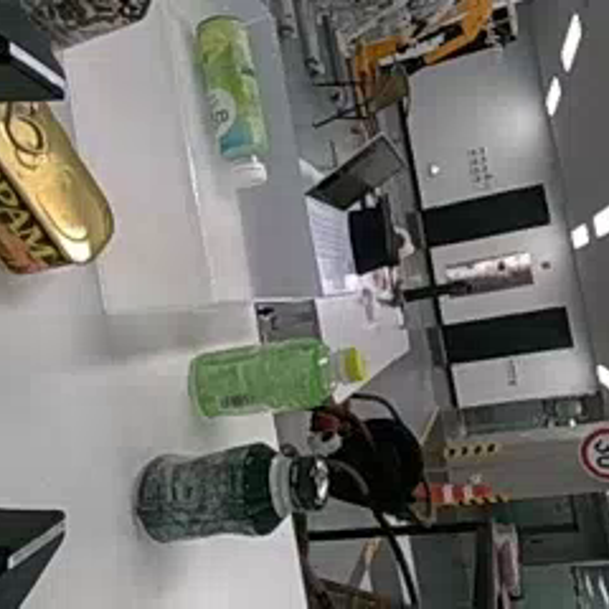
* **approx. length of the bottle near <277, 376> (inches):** 6
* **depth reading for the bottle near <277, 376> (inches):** 19
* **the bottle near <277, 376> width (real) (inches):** 2
